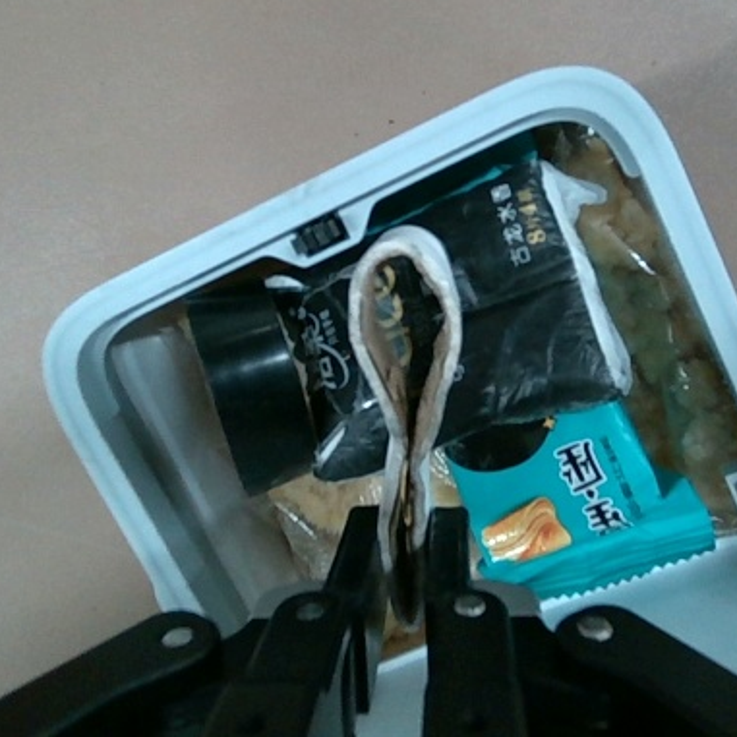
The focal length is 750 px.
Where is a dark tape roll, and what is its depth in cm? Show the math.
Location: (252, 378)
Edges: (224, 290), (287, 478)
Size in pixels = √((287 - 224)² + (478 - 290)²) = 198 px
Physical size ≈ 4.6 cm
Depth = focal length · physical size / size in pixels = 750 · 4.6 / 198 = 17.4 cm
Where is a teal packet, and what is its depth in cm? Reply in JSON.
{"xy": [571, 505], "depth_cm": 18.0}
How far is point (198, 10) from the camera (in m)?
0.27
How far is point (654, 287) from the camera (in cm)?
17.6
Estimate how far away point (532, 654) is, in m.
0.11
